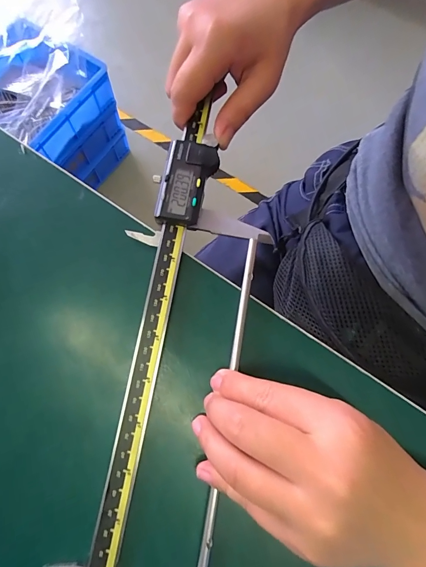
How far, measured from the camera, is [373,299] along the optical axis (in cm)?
30.9

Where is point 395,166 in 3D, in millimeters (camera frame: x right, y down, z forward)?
(150, -98, 286)

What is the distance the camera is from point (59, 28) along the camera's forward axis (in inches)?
28.16

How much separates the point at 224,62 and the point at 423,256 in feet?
0.678

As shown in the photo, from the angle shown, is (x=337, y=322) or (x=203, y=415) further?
(x=337, y=322)

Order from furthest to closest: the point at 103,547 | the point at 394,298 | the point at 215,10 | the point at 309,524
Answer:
the point at 394,298
the point at 215,10
the point at 103,547
the point at 309,524

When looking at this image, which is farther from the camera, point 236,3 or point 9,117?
point 9,117

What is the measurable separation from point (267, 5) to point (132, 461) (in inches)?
11.64

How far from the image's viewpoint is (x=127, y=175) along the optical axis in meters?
1.017

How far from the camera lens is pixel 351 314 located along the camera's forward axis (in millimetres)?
313

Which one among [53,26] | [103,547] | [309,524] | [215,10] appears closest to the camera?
[309,524]

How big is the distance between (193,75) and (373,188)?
19.9 centimetres

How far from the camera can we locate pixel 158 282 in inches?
8.35

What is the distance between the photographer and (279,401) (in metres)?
0.168

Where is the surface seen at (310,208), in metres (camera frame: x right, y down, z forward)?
(0.103, -0.082, 0.364)

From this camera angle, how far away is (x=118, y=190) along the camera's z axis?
101.1cm

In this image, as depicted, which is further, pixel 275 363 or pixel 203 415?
pixel 275 363

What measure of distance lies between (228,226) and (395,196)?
0.513 ft

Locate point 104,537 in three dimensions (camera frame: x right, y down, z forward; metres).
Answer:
(-0.061, 0.141, 0.183)

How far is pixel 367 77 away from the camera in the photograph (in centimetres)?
92.9

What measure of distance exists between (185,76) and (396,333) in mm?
266

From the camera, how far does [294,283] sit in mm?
345

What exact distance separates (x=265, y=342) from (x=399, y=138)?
210 millimetres
